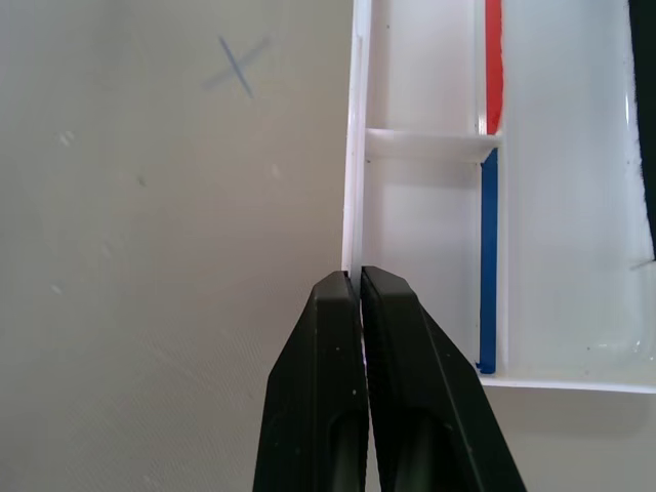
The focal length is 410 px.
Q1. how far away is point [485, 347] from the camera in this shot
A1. 12.1 cm.

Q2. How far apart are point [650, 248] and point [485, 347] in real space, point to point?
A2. 6.7 cm.

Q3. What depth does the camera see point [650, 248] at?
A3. 13.2 cm.

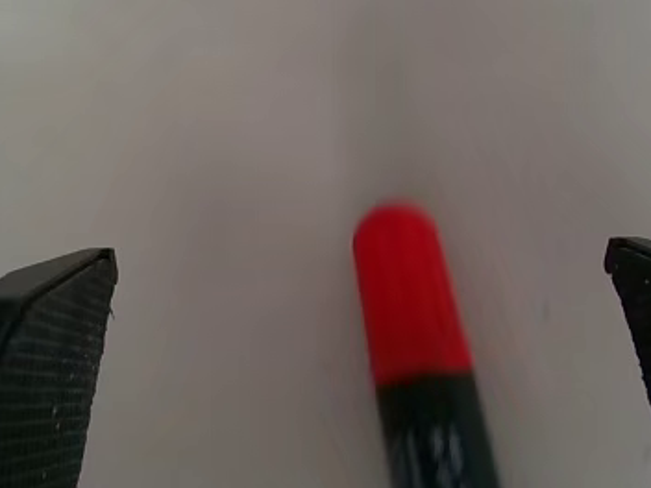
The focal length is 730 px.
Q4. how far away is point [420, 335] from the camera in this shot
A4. 13.7 cm.

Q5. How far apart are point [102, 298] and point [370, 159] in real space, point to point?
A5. 7.8 cm.

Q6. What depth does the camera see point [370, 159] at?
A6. 16.0 cm.

